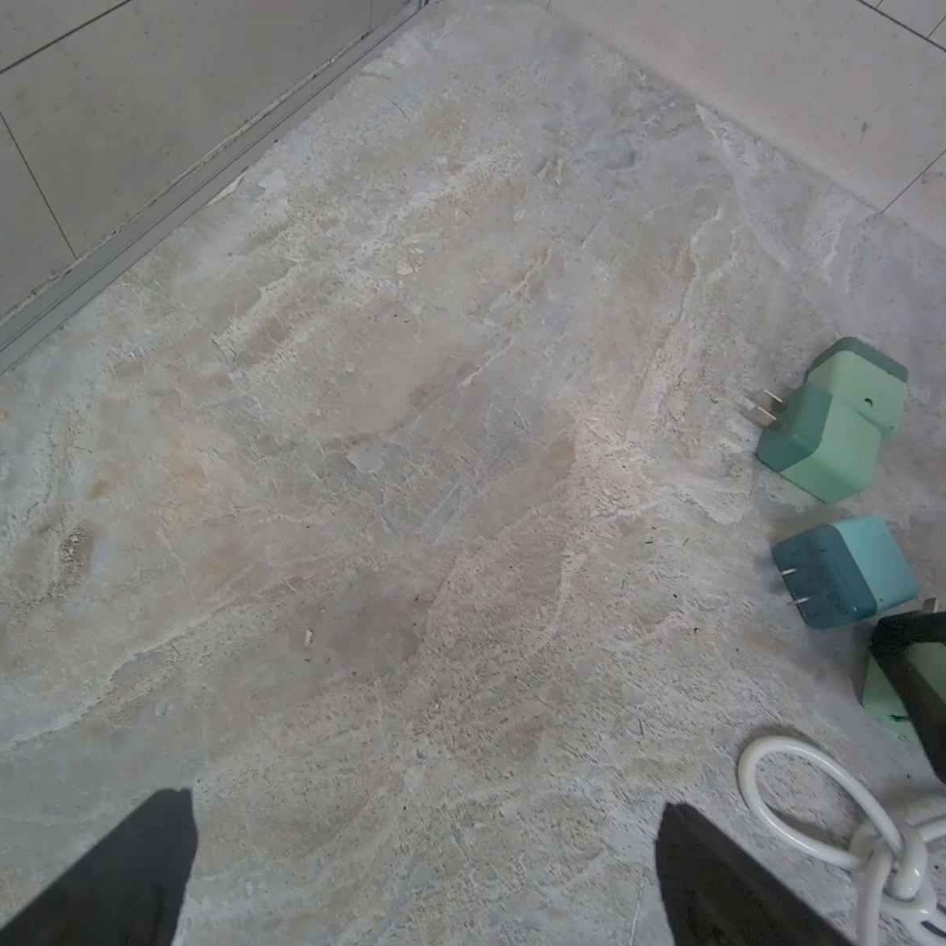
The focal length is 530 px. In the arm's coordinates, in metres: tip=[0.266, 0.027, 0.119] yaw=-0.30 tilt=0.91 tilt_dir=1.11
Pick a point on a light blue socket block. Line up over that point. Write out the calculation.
Light blue socket block: at (868, 536)
Going straight down, the gripper lands at: (367, 783)
Error right in the picture ≈ 0.226 m
Error up in the picture ≈ 0.096 m
Picture right, in the arm's axes = (cos(yaw), sin(yaw)) = (cos(-0.30), sin(-0.30)) = (0.955, -0.296)
Picture up, in the arm's axes = (-sin(yaw), cos(yaw)) = (0.296, 0.955)
Move = error right × picture right + error up × picture up = 0.226 × (0.955, -0.296) + 0.096 × (0.296, 0.955) = (0.244, 0.025) m
Target = tip + move = (0.266, 0.027) + (0.244, 0.025) = (0.510, 0.052) m
Length of the move = √(0.244² + 0.025²) = 0.245 m
Lined up before the move (within 0.02 m)? 0.245 ≥ 0.02, so no
